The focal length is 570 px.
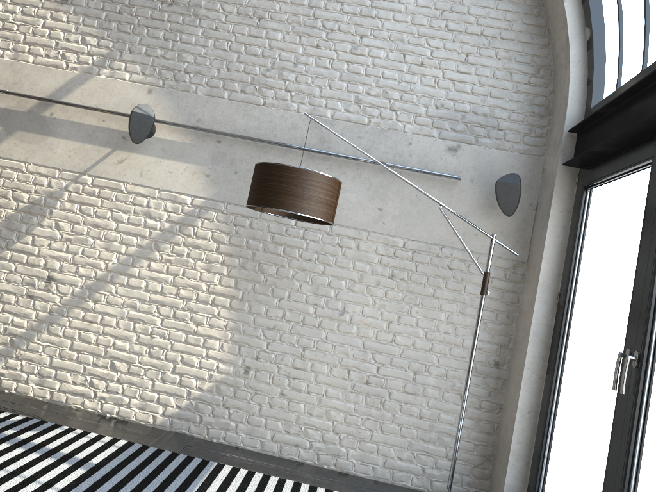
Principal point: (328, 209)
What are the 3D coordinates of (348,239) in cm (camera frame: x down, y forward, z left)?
(23, 422, -15)

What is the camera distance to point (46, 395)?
13.9 feet

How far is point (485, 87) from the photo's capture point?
428 centimetres

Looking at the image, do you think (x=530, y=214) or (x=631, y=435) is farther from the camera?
(x=530, y=214)

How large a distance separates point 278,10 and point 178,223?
1.84m

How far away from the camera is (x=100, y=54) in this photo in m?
4.51

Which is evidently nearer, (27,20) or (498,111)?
(498,111)

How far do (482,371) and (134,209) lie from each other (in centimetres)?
285

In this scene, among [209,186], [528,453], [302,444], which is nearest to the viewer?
[528,453]

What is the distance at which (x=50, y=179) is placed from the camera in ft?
14.5

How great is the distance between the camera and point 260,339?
165 inches

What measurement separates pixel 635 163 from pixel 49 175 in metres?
4.05

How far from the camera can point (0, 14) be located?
15.1 ft

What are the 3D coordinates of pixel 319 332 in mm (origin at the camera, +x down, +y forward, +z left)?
(901, 4153, 59)

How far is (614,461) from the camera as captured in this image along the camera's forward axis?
2.58 m

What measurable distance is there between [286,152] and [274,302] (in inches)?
44.5

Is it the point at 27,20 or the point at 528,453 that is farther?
the point at 27,20

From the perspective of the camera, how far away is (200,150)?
4.37 meters

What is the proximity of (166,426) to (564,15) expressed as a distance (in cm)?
410

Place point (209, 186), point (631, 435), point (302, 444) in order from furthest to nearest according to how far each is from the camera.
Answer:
point (209, 186), point (302, 444), point (631, 435)

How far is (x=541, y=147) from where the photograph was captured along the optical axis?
13.8 feet

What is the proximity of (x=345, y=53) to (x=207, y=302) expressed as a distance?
2165 mm

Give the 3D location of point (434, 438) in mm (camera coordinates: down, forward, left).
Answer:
(1625, 4016, -756)
